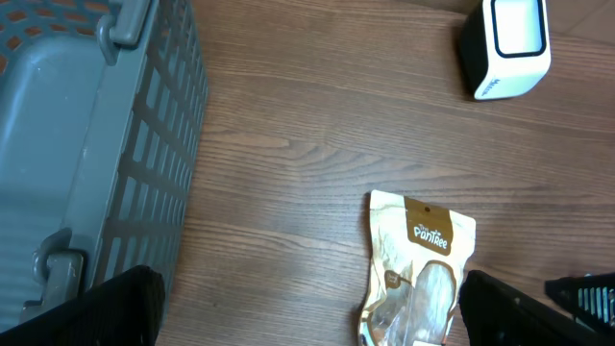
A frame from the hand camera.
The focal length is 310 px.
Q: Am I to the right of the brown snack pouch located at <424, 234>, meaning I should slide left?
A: no
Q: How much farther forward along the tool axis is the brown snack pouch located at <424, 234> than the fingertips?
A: 0.231 m
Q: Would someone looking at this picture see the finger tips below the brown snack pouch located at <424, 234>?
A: yes
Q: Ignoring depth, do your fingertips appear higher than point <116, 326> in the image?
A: yes
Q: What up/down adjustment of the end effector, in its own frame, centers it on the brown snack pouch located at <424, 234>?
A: down by 0.157 m
